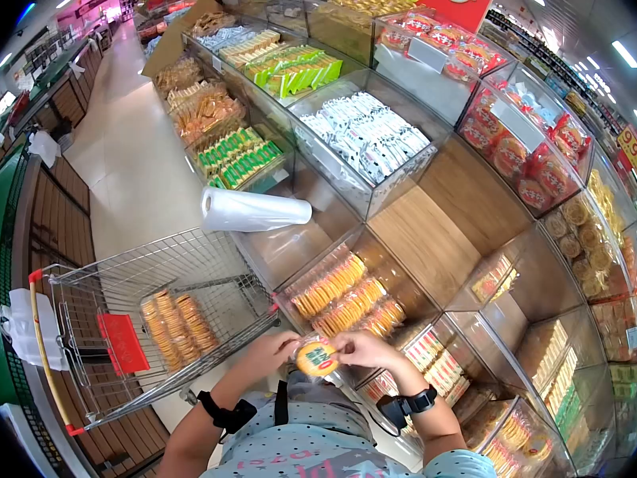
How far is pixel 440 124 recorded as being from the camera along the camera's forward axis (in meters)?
0.532

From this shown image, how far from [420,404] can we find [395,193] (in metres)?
0.543

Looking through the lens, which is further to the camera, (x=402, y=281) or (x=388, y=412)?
(x=402, y=281)

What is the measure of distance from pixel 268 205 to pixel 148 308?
677mm

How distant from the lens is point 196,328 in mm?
768

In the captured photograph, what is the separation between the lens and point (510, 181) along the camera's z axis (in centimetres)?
43.3

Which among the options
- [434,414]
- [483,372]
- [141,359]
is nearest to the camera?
[434,414]

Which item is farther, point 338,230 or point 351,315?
point 338,230

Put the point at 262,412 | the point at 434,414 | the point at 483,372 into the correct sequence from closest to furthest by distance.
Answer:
the point at 434,414
the point at 262,412
the point at 483,372

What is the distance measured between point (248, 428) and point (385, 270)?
1.902ft

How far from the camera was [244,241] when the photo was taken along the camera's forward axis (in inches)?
29.45

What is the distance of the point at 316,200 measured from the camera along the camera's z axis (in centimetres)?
82.2

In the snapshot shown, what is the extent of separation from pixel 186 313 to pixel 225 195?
0.520 meters

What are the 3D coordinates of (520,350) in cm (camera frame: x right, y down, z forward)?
(59.1, 33.9, 47.9)

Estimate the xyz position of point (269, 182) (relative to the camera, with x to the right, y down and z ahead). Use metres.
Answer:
(-0.161, -0.183, 0.780)

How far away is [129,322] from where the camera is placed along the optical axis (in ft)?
2.131

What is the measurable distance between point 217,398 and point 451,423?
1.221 feet

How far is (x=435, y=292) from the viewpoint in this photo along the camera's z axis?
0.559 metres

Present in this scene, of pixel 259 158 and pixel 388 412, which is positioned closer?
pixel 388 412

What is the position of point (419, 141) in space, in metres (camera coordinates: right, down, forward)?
(0.260, -0.252, 0.558)

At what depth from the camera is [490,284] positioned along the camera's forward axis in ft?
1.721

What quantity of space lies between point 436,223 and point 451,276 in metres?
0.159

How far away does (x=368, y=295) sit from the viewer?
700 mm
